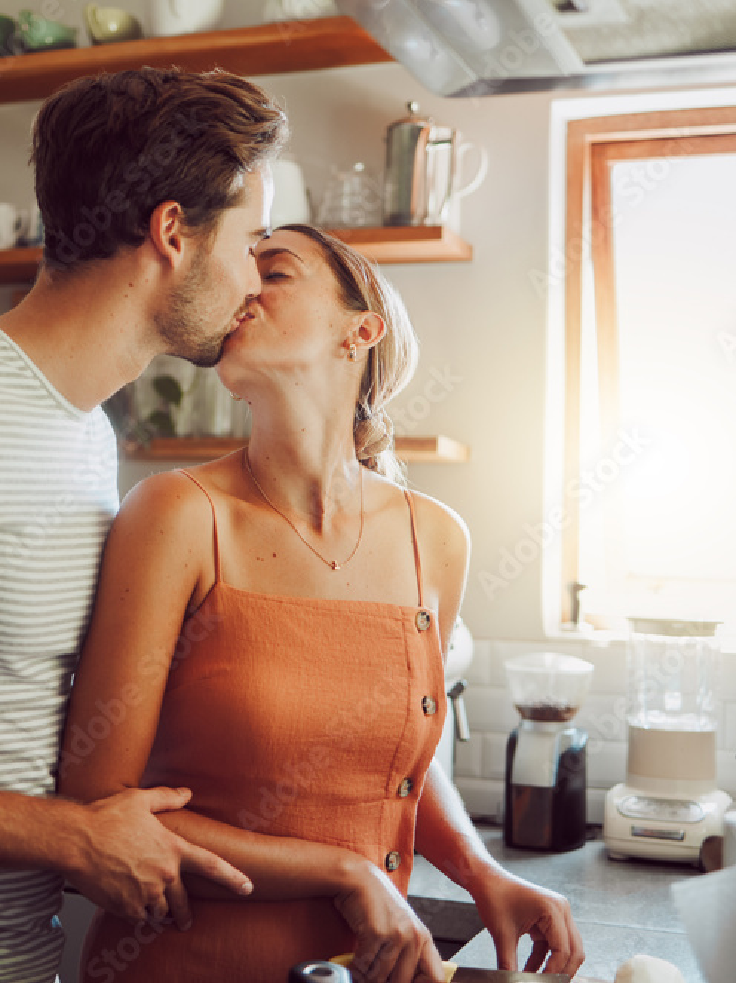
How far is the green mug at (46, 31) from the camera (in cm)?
277.3
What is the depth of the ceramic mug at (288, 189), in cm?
255.5
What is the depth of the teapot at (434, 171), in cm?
244.1
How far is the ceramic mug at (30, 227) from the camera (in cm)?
284.0
